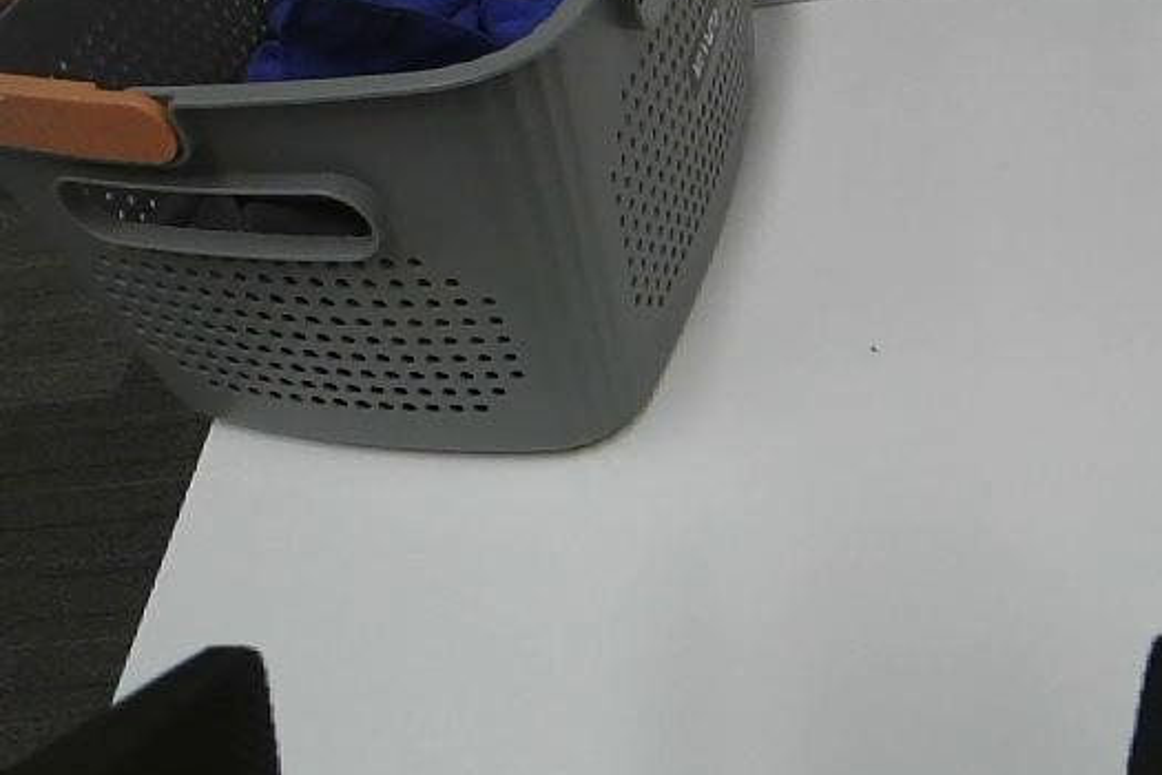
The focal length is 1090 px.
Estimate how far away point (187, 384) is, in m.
0.484
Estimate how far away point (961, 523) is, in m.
0.428
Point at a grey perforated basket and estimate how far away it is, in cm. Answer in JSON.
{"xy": [445, 282], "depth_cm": 38.8}
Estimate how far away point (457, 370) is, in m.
0.428
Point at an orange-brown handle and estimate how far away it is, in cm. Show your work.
Pixel: (78, 116)
Opposite edges: (86, 161), (94, 84)
Size in the image = sqrt((94 - 86)^2 + (161 - 84)^2) = 77 px
Actual size ≈ 2.6 cm
Distance = focal length * actual size / size in the image = 1090 * 2.6 / 77 = 36.8 cm
